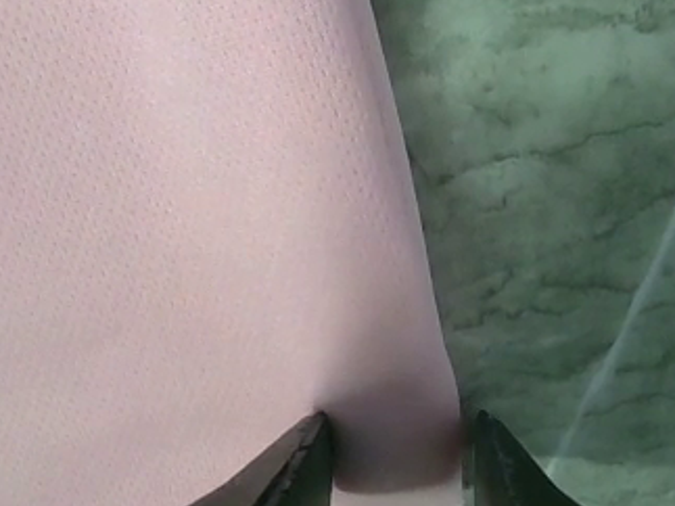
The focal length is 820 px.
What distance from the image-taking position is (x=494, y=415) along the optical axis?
0.15 meters

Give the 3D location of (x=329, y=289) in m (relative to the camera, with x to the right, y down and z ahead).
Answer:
(-0.001, 0.006, 0.136)

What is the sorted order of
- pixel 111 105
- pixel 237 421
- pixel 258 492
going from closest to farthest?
pixel 258 492
pixel 111 105
pixel 237 421

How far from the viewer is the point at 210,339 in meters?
0.14

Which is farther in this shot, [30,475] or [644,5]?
[30,475]

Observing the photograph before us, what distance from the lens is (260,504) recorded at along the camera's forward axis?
100 millimetres

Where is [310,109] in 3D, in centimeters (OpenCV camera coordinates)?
(-0.4, -2.1, 12.3)

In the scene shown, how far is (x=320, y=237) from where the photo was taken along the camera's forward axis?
0.13 metres

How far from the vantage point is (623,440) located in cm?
14.1

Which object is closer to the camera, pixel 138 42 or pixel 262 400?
pixel 138 42

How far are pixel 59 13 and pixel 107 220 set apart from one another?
0.104 ft

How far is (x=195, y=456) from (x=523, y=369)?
65mm

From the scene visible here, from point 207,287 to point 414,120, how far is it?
44 mm

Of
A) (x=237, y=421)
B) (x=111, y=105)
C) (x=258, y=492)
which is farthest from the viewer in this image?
(x=237, y=421)

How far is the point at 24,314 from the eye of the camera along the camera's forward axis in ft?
0.49

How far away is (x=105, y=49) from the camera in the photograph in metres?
0.13

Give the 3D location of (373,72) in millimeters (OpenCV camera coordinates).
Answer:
(5, -26, 122)

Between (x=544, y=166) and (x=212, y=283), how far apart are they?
0.188 ft

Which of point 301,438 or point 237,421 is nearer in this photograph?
point 301,438

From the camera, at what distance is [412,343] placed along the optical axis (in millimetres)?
139

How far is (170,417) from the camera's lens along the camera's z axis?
6.11 inches

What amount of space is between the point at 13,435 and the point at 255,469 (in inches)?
2.81

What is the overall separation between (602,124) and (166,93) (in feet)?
0.21
